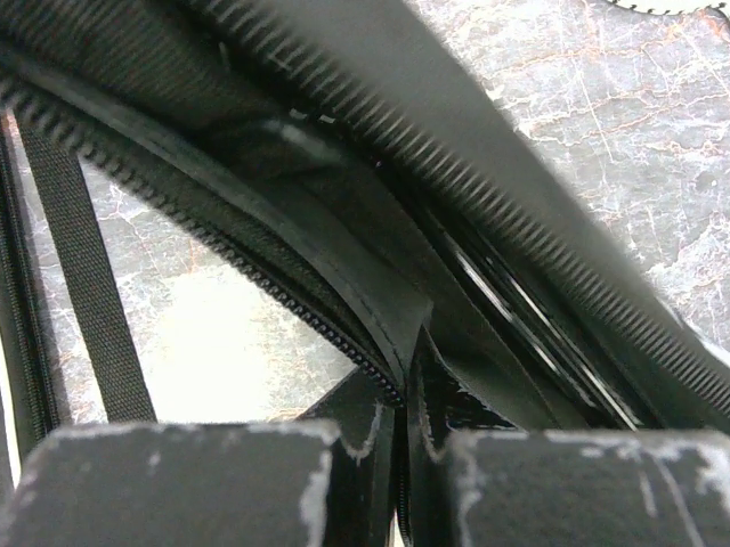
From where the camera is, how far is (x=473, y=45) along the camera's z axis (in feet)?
0.840

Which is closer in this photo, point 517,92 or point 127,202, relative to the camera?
point 127,202

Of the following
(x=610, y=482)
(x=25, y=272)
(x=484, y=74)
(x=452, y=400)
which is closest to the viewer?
(x=610, y=482)

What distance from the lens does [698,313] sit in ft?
0.883

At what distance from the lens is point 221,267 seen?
241mm

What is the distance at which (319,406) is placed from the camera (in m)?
0.089

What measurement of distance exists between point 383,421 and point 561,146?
0.750 ft

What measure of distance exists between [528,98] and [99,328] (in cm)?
24.2

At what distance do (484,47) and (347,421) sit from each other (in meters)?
0.237

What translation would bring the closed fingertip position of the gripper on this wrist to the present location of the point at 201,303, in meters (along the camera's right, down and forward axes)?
(-0.089, -0.005, 0.092)

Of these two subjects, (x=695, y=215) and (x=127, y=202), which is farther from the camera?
(x=695, y=215)

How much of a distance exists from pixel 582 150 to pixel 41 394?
29.0cm

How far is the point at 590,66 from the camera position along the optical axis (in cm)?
26.3

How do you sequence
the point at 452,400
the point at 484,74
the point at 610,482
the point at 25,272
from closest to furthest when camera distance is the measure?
1. the point at 610,482
2. the point at 452,400
3. the point at 25,272
4. the point at 484,74

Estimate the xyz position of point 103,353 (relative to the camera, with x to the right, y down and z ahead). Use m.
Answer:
(-0.118, 0.037, 0.235)

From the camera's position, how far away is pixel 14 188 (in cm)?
23.2

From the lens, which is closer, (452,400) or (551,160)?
(452,400)

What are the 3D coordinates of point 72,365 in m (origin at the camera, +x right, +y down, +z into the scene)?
(-0.131, 0.041, 0.234)

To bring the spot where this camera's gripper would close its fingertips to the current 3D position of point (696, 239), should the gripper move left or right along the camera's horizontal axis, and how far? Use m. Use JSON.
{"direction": "right", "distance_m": 0.181}

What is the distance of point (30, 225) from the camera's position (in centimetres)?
23.3

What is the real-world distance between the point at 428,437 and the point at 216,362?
0.620 ft

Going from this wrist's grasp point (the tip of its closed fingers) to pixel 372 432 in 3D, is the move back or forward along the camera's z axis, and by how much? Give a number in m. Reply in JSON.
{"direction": "back", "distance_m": 0.076}

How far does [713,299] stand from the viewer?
0.887 feet

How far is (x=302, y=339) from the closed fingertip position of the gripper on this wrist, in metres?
0.106

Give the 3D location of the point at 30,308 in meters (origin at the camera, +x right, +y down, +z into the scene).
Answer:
(-0.148, 0.015, 0.231)

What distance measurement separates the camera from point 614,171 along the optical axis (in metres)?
0.264
